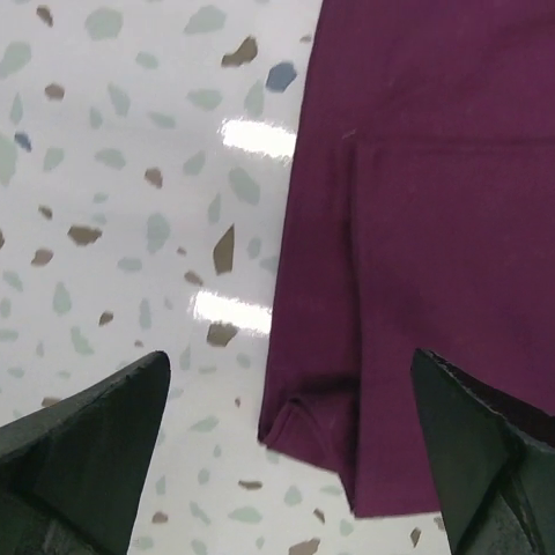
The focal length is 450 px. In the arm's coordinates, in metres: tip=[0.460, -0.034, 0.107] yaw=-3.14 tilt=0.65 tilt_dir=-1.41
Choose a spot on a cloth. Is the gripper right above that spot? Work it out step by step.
Cloth: pixel (482, 219)
Spot straight below the gripper: (319, 293)
Gap right in the picture ≈ 0.080 m
Gap up in the picture ≈ 0.040 m
Picture right, in the arm's axes = (cos(yaw), sin(yaw)) = (cos(-3.14), sin(-3.14)) = (-1.000, -0.002)
Picture up, in the arm's axes = (-sin(yaw), cos(yaw)) = (0.002, -1.000)
Move = gap right * picture right + gap up * picture up = 0.080 * (-1.000, -0.002) + 0.040 * (0.002, -1.000) = (-0.080, -0.040) m
Goal = tip + move = (0.460, -0.034) + (-0.080, -0.040) = (0.380, -0.074) m
Distance to move = sqrt((-0.080)^2 + (-0.040)^2) = 0.089 m
Lined up (within 0.02 m)? 0.089 >= 0.02, so no
